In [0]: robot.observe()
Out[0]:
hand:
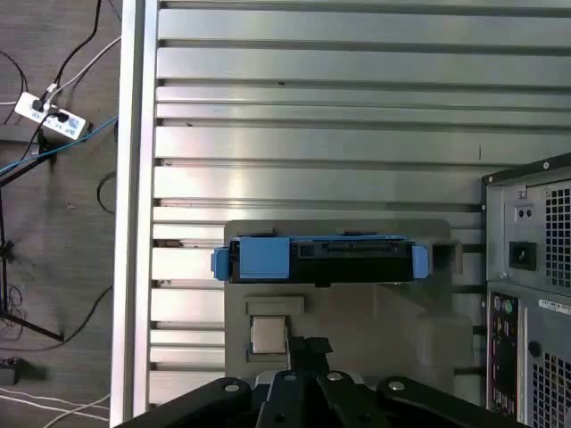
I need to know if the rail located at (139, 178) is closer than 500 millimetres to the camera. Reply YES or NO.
YES

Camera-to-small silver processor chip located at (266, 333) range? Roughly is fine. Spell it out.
three hundred twenty-five millimetres

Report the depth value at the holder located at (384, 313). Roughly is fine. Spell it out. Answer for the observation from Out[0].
three hundred thirty-five millimetres

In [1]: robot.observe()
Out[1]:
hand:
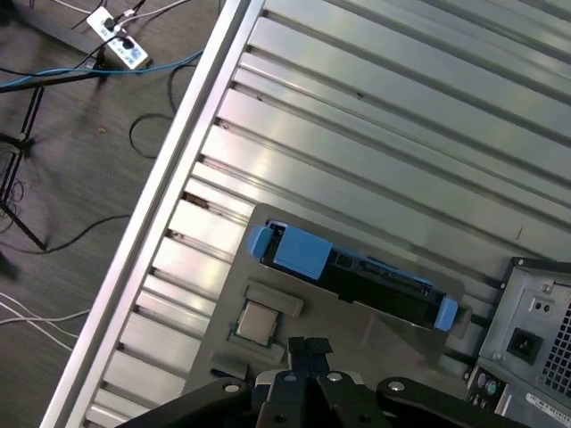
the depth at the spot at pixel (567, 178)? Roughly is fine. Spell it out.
three hundred fifty-one millimetres

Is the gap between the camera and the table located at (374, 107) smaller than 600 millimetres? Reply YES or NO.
YES

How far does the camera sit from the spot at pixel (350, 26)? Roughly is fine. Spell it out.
three hundred fifty-four millimetres

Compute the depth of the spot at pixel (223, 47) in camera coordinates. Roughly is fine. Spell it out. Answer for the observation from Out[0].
three hundred fifty-five millimetres

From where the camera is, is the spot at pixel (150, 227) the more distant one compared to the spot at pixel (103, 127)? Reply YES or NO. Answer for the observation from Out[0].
NO

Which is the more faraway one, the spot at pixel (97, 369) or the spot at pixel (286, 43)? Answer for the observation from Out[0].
the spot at pixel (97, 369)

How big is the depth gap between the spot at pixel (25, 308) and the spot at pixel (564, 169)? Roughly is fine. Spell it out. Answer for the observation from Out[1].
eight hundred twenty-four millimetres

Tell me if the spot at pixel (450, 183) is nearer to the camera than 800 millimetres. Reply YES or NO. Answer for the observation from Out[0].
YES

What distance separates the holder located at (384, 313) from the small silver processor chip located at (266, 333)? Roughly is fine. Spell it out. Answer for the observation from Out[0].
one hundred thirteen millimetres

